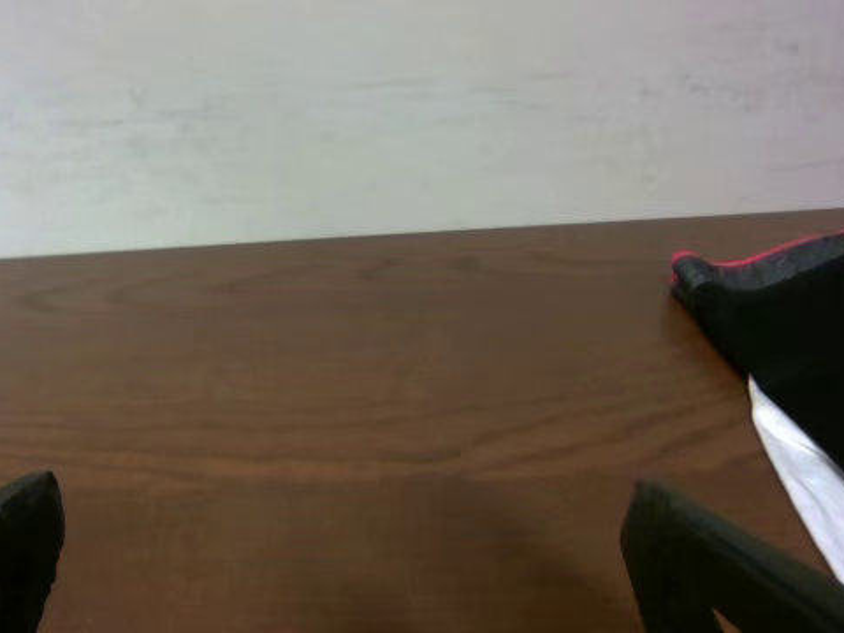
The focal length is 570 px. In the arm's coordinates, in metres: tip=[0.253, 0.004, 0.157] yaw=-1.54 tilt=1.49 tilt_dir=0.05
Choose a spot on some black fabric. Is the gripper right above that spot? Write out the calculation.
Black fabric: at (811, 327)
Where the gripper would land: below the image
Error right in the image ≈ 0.294 m
Error up in the image ≈ 0.264 m
Image right, in the arm's axes = (cos(yaw), sin(yaw)) = (cos(-1.54), sin(-1.54)) = (0.031, -1.000)
Image up, in the arm's axes = (-sin(yaw), cos(yaw)) = (1.000, 0.031)
Move = error right · image right + error up · image up = 0.294 · (0.031, -1.000) + 0.264 · (1.000, 0.031) = (0.273, -0.286) m
Goal = tip + move = (0.253, 0.004) + (0.273, -0.286) = (0.526, -0.282) m
Length of the move = √(0.273² + (-0.286)²) = 0.395 m
Lined up (within 0.02 m)? 0.395 ≥ 0.02, so no
